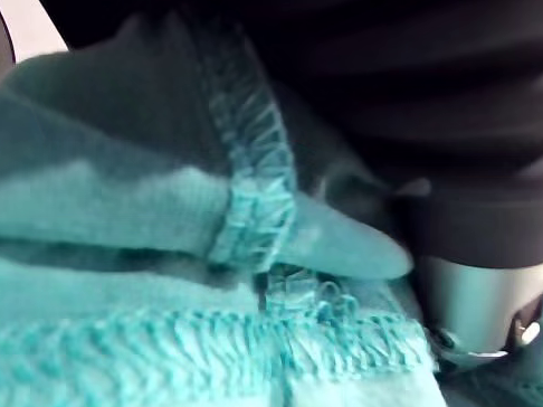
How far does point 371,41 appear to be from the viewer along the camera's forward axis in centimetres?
7.7

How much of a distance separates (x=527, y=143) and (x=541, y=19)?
0.101 ft

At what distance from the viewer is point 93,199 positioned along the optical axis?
0.214 ft

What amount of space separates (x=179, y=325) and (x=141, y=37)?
69 millimetres

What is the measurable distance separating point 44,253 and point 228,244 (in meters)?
0.04

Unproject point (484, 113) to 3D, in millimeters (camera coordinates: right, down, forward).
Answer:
(51, -21, 84)

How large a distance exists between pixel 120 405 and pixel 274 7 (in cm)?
8.8

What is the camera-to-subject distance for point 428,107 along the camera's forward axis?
0.09m

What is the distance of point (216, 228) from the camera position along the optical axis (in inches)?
2.86

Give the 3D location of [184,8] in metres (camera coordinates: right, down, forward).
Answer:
(-0.023, -0.050, 0.087)

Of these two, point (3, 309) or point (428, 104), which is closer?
point (3, 309)

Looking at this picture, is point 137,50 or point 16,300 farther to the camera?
point 137,50

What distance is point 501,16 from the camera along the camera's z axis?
0.228 ft

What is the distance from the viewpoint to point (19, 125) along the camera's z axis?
2.31 inches

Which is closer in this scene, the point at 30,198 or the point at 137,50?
the point at 30,198

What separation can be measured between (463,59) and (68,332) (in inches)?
3.84

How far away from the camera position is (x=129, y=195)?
0.07 m

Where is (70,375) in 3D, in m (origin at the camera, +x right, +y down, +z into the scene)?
(-0.036, 0.031, 0.059)

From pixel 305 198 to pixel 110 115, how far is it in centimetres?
5.1

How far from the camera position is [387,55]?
78 mm

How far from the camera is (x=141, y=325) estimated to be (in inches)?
2.62
